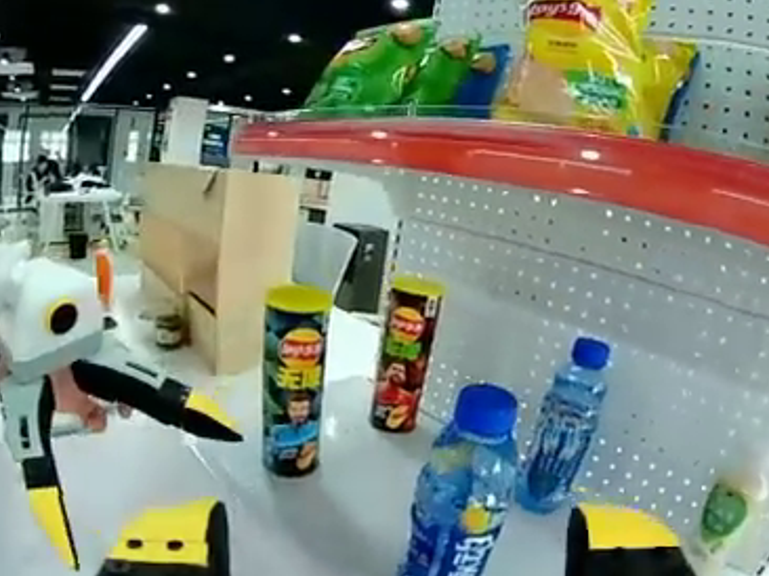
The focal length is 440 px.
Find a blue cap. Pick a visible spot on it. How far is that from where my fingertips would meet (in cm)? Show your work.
Where the fingertips would meet: at (444, 476), depth ≈ 12.8 cm
Blue cap: at (486, 408), depth ≈ 26.8 cm
Forward = object depth − fingertip depth = 26.8 − 12.8 = 14.0 cm
Right of the fingertips ≈ 3.8 cm
Down from the fingertips ≈ 1.6 cm
Total distance = √(forward² + right² + down²) = √(14.0² + 3.8² + 1.6²) = 14.6 cm
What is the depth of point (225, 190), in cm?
87.5
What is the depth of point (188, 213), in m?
1.04
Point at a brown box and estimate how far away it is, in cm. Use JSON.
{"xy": [215, 225], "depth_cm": 91.8}
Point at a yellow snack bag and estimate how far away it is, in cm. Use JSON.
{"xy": [580, 72], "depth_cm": 26.7}
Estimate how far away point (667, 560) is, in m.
0.07
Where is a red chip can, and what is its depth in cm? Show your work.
Position in the image: (417, 295)
Edges: (389, 429), (419, 278)
Span in pixels = √((419 − 389)² + (429 − 278)²) = 154 px
Physical span ≈ 20.8 cm
Depth = focal length × physical span / span in pixels = 440 × 20.8 / 154 = 59.4 cm
